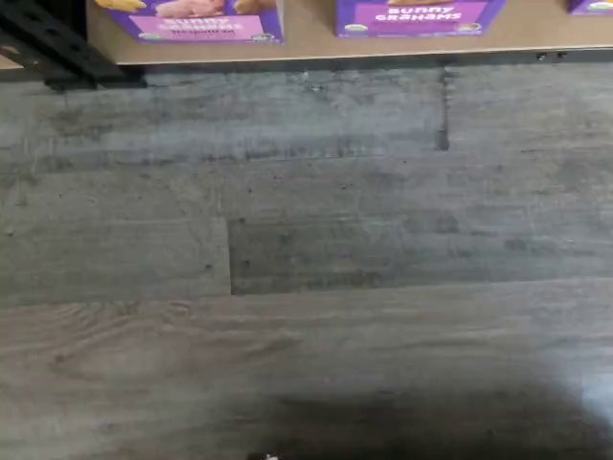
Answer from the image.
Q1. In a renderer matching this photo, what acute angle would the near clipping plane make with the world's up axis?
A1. roughly 87 degrees

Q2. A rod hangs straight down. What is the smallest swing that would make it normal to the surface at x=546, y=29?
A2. roughly 3 degrees

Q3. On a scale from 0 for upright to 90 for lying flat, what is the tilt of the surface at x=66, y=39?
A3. roughly 1 degree

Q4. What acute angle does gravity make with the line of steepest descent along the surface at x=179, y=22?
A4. roughly 4 degrees

